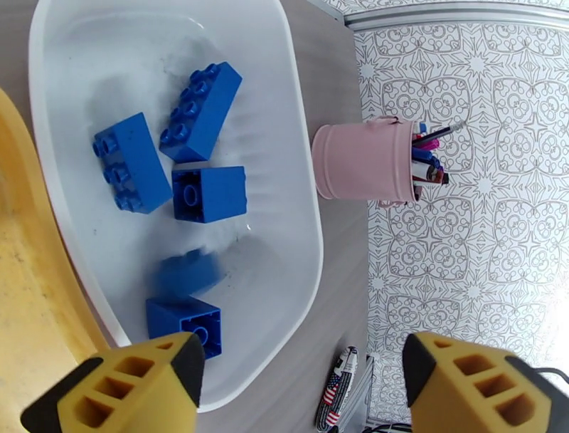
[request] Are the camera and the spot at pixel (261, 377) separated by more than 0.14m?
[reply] yep
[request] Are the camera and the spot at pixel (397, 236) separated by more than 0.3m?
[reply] yep
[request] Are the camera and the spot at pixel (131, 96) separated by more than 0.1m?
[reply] yep
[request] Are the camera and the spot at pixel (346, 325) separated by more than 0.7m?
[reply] nope
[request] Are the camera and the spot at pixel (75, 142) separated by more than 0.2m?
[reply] nope
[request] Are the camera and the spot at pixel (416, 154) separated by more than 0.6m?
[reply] nope
